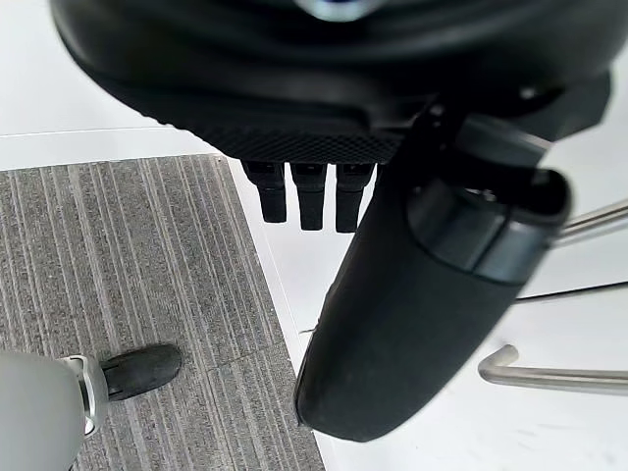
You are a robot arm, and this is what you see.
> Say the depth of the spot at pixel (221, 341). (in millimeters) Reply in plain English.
Maybe 567 mm.
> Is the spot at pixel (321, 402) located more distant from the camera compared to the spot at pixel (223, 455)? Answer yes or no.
no
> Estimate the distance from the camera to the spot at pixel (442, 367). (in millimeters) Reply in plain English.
Close to 62 mm.
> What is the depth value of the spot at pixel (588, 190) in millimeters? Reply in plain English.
I'd estimate 122 mm.
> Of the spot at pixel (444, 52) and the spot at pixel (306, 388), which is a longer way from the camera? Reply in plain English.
the spot at pixel (306, 388)
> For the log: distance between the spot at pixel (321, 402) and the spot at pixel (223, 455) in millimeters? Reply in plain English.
It comes to 587 mm.
